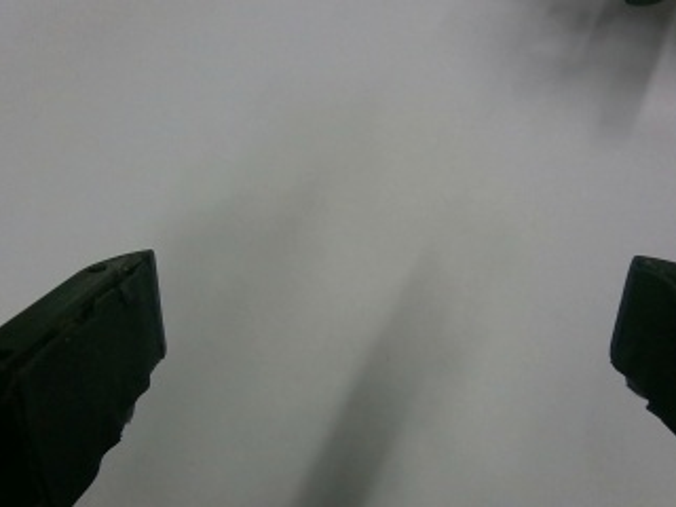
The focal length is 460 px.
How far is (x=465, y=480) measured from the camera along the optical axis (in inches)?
6.46

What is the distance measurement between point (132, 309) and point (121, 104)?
0.179m

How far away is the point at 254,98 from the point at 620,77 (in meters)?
0.207

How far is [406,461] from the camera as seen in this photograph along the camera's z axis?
165 mm

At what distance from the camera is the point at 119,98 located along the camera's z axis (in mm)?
225

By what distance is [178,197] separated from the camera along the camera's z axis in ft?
0.670

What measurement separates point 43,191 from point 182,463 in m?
0.132

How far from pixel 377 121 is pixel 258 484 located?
171 mm

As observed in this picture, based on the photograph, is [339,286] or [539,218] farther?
[539,218]

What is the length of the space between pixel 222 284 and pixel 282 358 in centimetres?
4.0

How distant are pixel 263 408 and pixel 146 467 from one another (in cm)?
4.3

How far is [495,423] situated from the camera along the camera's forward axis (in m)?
0.173

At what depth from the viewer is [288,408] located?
170mm

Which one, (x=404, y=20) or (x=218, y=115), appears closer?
(x=218, y=115)

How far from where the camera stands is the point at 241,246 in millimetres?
197

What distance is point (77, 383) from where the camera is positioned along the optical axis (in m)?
0.066

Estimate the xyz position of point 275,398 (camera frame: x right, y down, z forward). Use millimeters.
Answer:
(-23, 54, 171)

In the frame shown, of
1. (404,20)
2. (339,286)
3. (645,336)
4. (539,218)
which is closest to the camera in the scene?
(645,336)

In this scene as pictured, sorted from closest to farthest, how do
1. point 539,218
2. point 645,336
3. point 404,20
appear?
point 645,336, point 539,218, point 404,20

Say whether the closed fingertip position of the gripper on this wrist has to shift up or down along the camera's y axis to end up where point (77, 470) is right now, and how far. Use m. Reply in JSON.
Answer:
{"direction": "down", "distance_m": 0.025}

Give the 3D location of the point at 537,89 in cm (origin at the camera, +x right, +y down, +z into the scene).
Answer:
(11.0, -9.1, 25.0)

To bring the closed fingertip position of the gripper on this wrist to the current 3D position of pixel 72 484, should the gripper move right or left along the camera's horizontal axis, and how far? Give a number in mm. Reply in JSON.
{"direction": "left", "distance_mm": 49}

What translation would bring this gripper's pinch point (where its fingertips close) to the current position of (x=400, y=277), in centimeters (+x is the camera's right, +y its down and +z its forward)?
(1.5, 0.4, 8.3)

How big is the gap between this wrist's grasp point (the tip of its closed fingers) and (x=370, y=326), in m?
0.077

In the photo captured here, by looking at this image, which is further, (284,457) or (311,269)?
(311,269)

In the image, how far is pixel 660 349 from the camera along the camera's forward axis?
7.8 centimetres

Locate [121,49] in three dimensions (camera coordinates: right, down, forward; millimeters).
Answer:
(-113, -107, 238)
